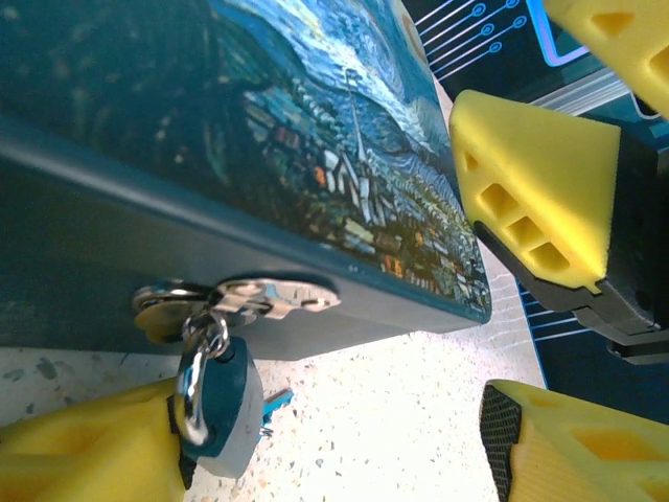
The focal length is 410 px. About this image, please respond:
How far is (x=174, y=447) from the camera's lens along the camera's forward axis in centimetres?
7.9

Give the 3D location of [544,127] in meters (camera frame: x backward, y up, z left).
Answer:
(-0.121, 0.037, -0.063)

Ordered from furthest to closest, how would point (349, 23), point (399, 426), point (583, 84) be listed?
point (583, 84)
point (399, 426)
point (349, 23)

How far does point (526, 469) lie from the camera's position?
0.236 feet

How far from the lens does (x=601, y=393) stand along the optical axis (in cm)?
54.8

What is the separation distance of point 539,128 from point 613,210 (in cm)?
3.2

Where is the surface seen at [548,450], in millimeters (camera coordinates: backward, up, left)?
(-64, -32, -34)

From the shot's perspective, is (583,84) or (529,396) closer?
(529,396)

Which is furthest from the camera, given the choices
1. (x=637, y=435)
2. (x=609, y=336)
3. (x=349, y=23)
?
(x=609, y=336)

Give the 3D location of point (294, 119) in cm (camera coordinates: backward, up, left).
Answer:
(-6.2, 2.0, 0.6)

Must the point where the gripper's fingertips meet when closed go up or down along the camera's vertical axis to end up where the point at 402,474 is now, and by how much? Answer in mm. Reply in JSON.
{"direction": "down", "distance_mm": 71}

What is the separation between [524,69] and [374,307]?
0.687m

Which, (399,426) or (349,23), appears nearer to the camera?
(349,23)

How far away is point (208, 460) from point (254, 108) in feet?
0.212

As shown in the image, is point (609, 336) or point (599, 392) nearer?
point (609, 336)

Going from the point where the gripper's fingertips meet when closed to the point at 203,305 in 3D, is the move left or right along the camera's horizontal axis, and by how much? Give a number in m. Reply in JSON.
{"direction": "left", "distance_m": 0.024}

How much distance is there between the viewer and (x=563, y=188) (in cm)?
11.5

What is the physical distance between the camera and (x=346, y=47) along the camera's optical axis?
0.090 metres

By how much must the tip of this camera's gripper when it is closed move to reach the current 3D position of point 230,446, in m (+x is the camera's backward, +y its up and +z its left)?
(0.014, -0.004, 0.022)

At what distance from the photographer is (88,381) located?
0.308ft

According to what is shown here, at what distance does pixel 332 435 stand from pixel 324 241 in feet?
0.399

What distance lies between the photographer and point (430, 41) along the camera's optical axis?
0.569 metres

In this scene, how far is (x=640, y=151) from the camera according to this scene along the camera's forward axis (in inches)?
5.19

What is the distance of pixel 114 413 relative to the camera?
7.2 centimetres

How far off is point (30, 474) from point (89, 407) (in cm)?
1.7

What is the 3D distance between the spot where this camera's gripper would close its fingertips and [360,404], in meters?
0.093

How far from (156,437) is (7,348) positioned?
0.133 ft
